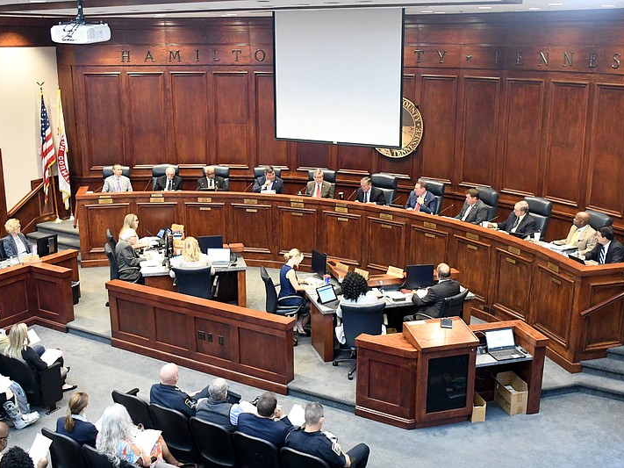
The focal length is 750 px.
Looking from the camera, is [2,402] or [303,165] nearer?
[2,402]

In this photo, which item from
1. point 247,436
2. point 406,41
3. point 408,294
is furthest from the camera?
point 406,41

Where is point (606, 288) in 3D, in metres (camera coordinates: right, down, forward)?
(3.20, 0.59, 8.13)

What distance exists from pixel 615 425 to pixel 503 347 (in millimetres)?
1340

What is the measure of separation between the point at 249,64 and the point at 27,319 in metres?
6.00

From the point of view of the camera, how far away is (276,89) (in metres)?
12.7

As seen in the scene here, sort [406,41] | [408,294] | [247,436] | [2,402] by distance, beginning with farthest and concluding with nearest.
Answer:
1. [406,41]
2. [408,294]
3. [2,402]
4. [247,436]

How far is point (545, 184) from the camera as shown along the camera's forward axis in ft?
37.2

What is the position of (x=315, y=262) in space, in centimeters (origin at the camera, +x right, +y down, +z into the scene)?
(4, 37, 955)

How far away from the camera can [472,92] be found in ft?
39.3

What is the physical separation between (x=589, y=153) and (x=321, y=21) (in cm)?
454

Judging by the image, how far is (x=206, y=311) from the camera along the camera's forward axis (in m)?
8.41

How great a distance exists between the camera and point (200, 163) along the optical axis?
14.1m

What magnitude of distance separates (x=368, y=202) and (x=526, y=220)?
2.54 m

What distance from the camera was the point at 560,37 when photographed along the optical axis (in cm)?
1074

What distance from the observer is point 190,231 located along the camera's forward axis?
12.3 metres

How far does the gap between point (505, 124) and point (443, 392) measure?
18.6ft

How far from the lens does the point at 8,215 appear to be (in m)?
13.3

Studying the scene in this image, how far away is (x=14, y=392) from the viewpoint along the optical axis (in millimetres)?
7519

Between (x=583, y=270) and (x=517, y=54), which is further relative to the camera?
(x=517, y=54)

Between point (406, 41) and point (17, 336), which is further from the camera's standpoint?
point (406, 41)

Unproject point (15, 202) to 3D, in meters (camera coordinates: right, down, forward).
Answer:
(-5.31, -0.57, 13.49)

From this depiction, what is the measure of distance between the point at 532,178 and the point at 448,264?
2.37 metres
